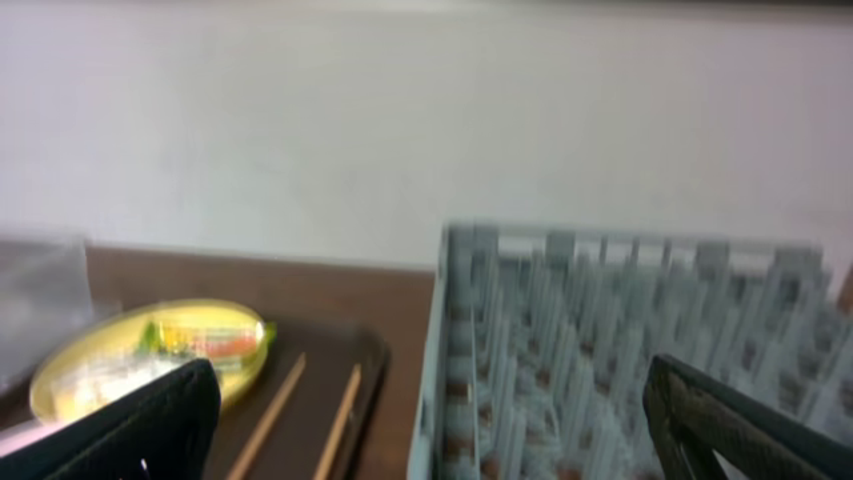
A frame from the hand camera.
How far does the hand have to reach forward to get level with the chopsticks seen at <272, 414>? Tell me briefly.

Something like 19.5cm.

Is the gripper currently to the right of the chopsticks seen at <272, 414>, so that it must move left? Yes or no?

yes

Determine if the rack seen at <601, 348> is positioned left of the end effector. Yes or no?

no

how far ahead of the gripper tips is the rack seen at <601, 348> along its axis
Tell me briefly.

Around 27.9cm forward.

